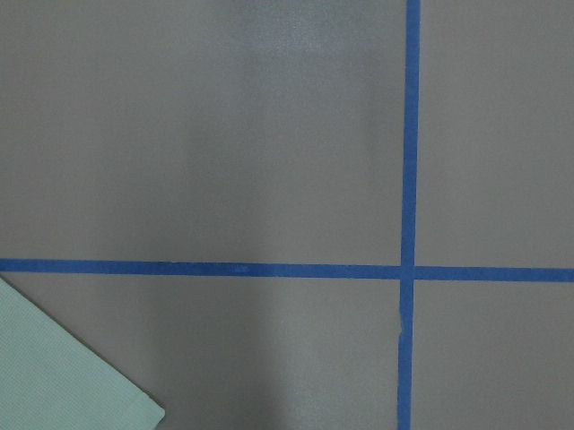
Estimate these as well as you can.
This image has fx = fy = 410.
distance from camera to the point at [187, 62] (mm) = 303
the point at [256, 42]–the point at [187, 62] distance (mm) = 52
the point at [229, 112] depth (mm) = 303
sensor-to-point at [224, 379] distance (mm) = 305
